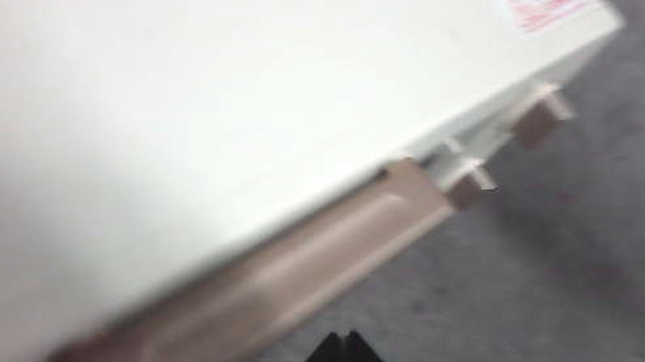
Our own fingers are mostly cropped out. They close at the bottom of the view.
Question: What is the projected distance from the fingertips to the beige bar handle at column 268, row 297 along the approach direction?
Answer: 0.050 m.

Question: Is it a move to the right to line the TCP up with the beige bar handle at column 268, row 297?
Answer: No.

